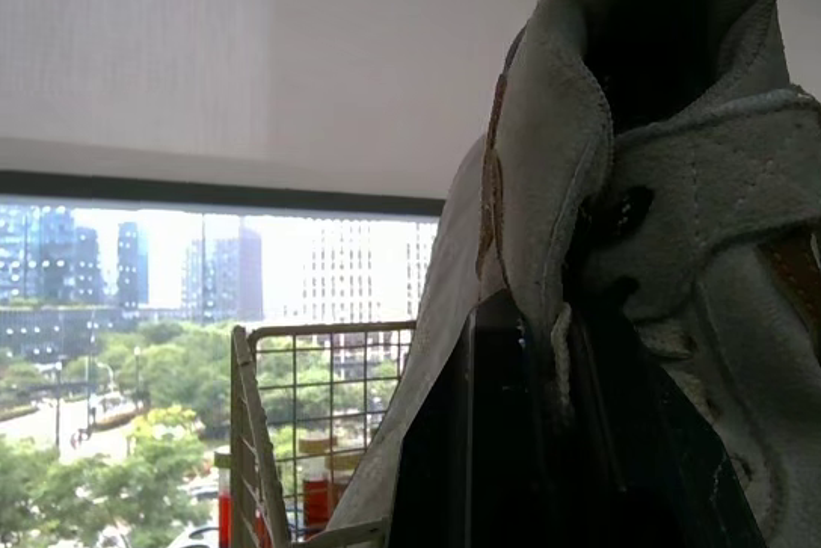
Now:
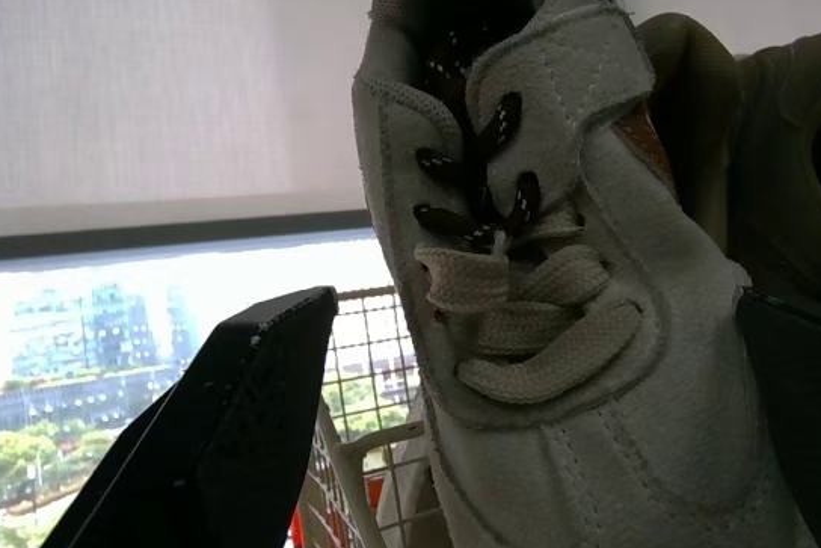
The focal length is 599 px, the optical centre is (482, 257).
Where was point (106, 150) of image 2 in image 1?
[75, 86]
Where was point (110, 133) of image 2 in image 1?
[82, 69]
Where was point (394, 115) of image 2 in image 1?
moved
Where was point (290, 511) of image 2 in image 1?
on the gripper
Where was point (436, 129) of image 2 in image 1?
moved
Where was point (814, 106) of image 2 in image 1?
out of view
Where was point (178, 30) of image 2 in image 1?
out of view
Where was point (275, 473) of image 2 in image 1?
on the gripper
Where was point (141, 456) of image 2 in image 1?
on the gripper
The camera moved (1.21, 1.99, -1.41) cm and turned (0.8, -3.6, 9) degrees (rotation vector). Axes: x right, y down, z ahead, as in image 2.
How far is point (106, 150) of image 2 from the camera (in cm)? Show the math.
In image 1: (75, 86)
Lens distortion: small
Without the rotation = (75, 86) rotated by (-0.8, 3.6, -9) degrees = (109, 162)
Disparity in y = 162 − 150 = 12 px
Pixels from centre = 162 − 257 = -95 px
Depth = (focal length × move down − pixels from centre × move ahead) ÷ disparity = (599 × 1.99 − (-95) × (-1.41)) ÷ 12 = (1192.01 − 133.95) ÷ 12 = 1058.06 ÷ 12 = 88.2 cm
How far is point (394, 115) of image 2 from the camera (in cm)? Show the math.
In image 1: it moved, so can't triangulate
Depth by eye ≈ 10.9 cm
